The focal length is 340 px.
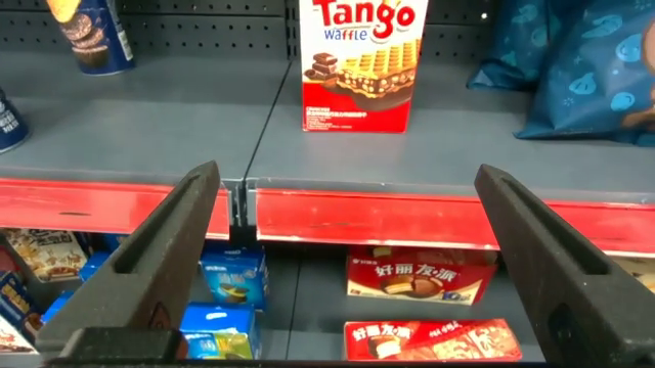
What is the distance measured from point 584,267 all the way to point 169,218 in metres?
0.110

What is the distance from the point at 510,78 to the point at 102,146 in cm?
47.1

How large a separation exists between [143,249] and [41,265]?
2.554ft

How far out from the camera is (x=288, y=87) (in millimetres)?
427

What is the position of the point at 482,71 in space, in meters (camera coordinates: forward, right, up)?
(0.448, 0.212, 0.155)

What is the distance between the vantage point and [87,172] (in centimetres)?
27.0

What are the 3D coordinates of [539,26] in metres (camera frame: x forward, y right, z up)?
(0.397, 0.257, 0.192)

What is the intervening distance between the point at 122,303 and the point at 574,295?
97 mm

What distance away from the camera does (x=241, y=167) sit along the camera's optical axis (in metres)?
0.286

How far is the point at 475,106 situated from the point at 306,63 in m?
0.222

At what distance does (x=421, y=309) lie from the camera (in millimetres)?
662

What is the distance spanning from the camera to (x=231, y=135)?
1.076 feet

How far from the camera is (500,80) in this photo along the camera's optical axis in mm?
436

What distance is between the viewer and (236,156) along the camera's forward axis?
29.9 centimetres

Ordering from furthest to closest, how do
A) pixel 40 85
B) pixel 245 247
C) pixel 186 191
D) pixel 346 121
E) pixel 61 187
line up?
1. pixel 245 247
2. pixel 40 85
3. pixel 346 121
4. pixel 61 187
5. pixel 186 191

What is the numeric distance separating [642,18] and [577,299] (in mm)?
337

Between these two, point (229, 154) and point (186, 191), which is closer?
point (186, 191)

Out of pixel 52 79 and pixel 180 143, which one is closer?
pixel 180 143

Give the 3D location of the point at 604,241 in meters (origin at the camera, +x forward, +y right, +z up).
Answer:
(0.273, 0.229, -0.046)

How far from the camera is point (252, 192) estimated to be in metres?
0.272

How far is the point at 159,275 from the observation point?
0.256 ft

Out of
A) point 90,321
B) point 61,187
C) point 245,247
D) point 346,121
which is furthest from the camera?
point 245,247

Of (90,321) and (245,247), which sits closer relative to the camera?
(90,321)
